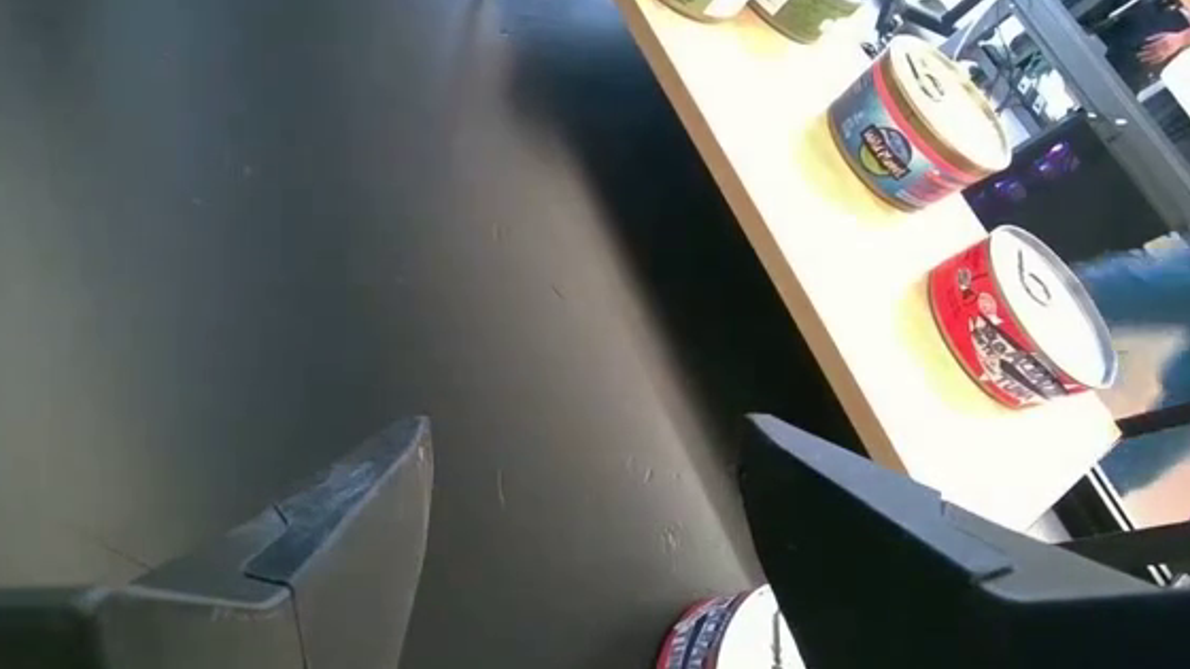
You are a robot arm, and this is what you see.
Q: Guess how far the gold-lidded tin at (914, 124) is from the lens. Reply in plain English.
A: Around 0.329 m.
Q: How wide is the gold-lidded tin at (914, 124) from the gripper's point of view? Reply in plain English.
A: About 0.077 m.
Q: How far back from the lens is the red-labelled tin at (1018, 321)? Reply in plain English.
A: Approximately 0.300 m.
Q: I need the actual distance from the gold-lidded tin at (914, 124) to the red-labelled tin at (1018, 321), not the on-screen one. Reply in plain English.
A: approx 0.104 m
